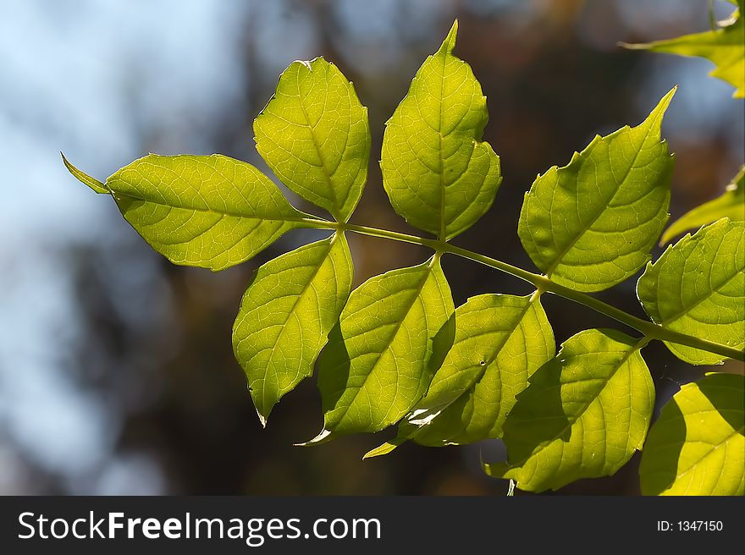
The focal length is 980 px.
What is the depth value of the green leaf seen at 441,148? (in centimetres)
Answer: 26.3 cm or so.
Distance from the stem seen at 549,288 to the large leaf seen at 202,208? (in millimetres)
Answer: It comes to 95 mm.
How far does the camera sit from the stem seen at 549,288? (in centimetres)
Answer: Approximately 26.3 cm.
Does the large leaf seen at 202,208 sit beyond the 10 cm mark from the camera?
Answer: Yes
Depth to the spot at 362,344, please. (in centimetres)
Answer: Somewhere near 26.1 cm.
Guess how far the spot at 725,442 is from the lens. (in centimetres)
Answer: 24.7 cm, roughly.
